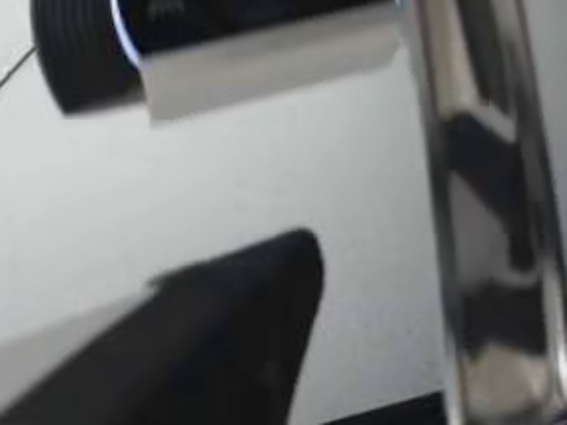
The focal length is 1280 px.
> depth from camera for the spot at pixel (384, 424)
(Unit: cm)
Depth: 60.0 cm.
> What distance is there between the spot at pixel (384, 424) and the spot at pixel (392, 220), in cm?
Somewhere around 11.9 cm.
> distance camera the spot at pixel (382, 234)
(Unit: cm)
It's about 66.9 cm away.
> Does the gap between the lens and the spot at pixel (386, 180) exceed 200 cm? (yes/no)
No
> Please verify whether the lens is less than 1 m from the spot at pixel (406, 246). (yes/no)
Yes
